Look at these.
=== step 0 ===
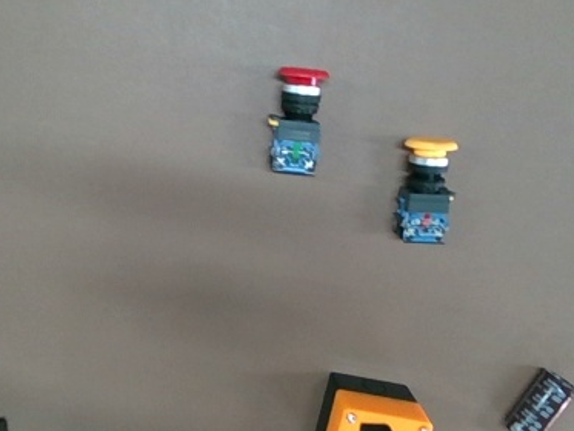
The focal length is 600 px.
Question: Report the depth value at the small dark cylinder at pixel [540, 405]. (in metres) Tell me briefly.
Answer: Looks like 0.524 m.

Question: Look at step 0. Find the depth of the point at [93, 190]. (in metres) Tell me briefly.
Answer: 0.462 m from the camera.

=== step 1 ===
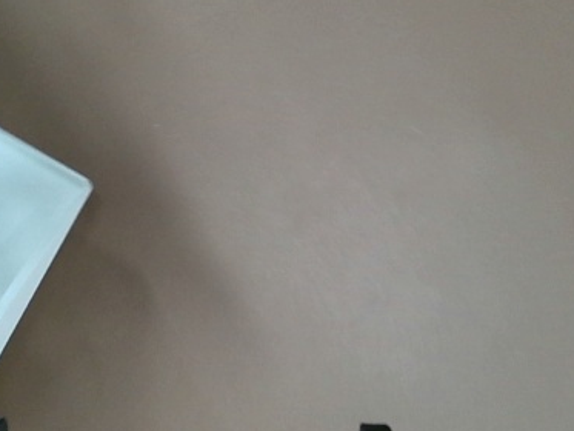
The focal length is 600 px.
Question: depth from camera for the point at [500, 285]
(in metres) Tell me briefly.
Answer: That's 0.401 m.

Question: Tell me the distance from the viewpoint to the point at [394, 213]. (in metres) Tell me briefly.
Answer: 0.392 m, roughly.

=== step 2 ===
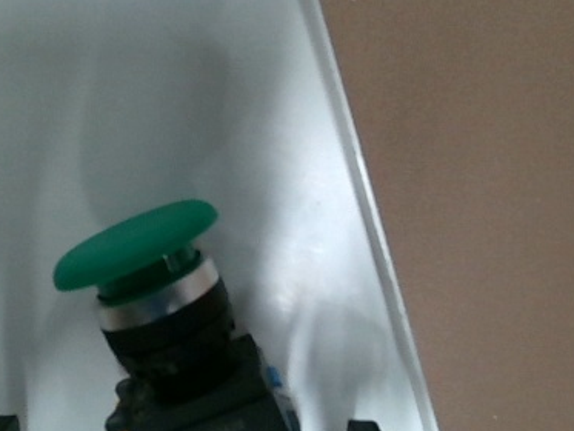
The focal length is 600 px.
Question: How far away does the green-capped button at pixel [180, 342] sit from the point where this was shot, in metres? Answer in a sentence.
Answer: The camera is 0.140 m from the green-capped button at pixel [180, 342].

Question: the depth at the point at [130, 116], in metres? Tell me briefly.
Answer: It's about 0.154 m away.

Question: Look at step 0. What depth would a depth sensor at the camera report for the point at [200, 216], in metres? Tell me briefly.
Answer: Maybe 0.476 m.

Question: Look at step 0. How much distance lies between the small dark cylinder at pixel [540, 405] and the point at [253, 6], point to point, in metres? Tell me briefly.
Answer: Approximately 0.406 m.

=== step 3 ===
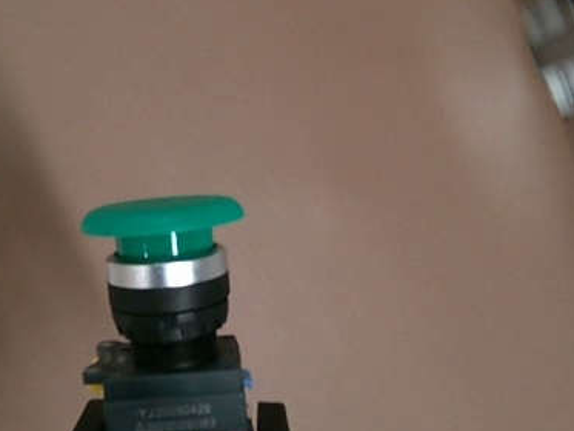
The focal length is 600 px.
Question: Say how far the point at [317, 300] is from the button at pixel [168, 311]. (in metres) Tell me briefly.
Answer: I get 0.298 m.

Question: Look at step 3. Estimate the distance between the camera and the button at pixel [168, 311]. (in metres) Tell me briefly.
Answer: That's 0.137 m.

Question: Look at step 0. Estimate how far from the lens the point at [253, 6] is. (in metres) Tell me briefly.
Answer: Approximately 0.448 m.

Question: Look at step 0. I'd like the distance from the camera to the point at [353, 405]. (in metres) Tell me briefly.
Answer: It's 0.468 m away.

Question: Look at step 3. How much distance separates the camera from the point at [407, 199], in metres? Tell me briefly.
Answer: Depth: 0.450 m.

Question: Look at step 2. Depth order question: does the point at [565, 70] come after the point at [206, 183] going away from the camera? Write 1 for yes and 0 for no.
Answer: 1

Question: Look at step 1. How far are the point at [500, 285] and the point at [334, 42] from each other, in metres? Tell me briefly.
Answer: They're about 0.190 m apart.

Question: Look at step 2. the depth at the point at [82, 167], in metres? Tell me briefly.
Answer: It's about 0.154 m away.

